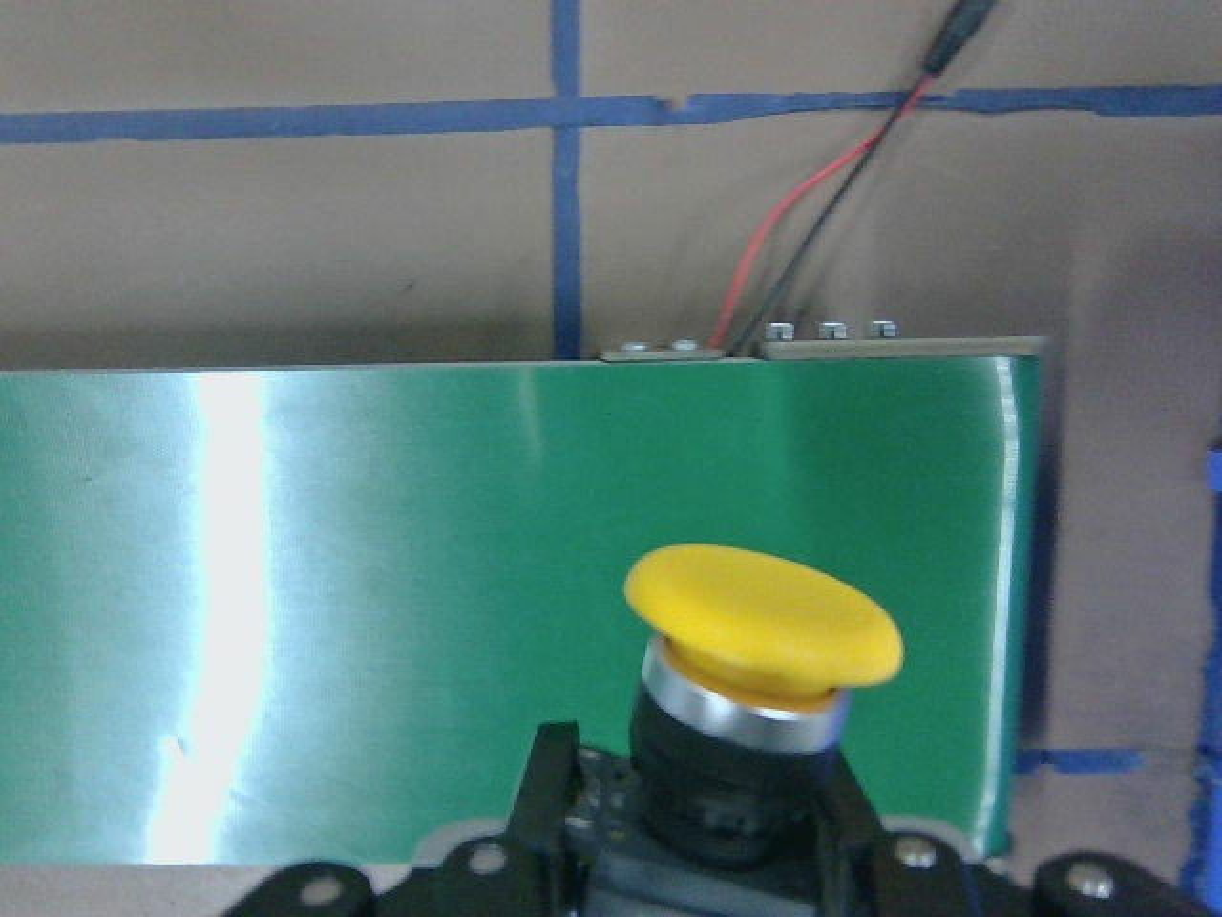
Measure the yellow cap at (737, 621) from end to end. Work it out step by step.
True size ≈ 4.4 cm
Edges: (627, 585), (893, 674)
Size in pixels = √((893 - 627)² + (674 - 585)²) = 280 px
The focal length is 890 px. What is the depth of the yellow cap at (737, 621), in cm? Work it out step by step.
Depth = focal length · true size / size in pixels = 890 · 4.4 / 280 = 14.0 cm
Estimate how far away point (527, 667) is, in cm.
29.5
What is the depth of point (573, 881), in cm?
12.9
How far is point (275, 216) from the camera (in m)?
0.346
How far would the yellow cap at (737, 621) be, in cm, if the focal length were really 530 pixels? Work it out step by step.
Depth = focal length · true size / size in pixels = 530 · 4.4 / 280 = 8.3 cm
